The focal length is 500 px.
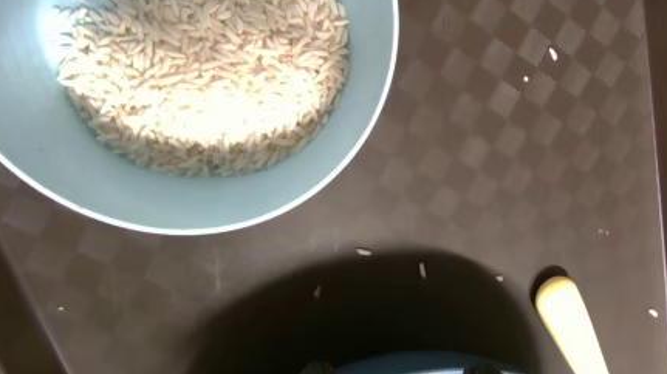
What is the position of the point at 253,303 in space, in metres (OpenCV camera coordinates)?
(-0.032, 0.048, 0.208)

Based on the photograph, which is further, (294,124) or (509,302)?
(509,302)

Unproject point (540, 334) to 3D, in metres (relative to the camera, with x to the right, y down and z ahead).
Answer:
(0.102, 0.072, 0.233)

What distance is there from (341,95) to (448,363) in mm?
105

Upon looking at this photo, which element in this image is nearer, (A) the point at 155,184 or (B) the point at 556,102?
(A) the point at 155,184

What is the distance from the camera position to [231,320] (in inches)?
8.21

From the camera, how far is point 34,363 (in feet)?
0.653

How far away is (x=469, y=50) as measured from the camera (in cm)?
20.1

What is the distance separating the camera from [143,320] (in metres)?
0.203

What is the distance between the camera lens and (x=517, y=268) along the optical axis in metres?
0.224

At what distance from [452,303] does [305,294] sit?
67 mm

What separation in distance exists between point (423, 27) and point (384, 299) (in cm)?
11.4

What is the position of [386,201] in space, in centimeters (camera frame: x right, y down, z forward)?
(2.2, 0.6, 20.9)

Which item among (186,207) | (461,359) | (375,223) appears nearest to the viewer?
(186,207)

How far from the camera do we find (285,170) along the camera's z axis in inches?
6.88

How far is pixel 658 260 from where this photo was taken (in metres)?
0.235

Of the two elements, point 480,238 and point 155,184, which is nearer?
point 155,184

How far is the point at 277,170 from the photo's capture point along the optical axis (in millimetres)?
177

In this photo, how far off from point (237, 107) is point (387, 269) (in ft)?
0.299

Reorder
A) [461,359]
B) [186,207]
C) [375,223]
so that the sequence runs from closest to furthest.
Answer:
1. [186,207]
2. [461,359]
3. [375,223]

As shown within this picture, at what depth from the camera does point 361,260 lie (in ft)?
0.695

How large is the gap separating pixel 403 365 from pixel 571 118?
0.129 meters

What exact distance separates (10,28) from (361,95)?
0.104 metres
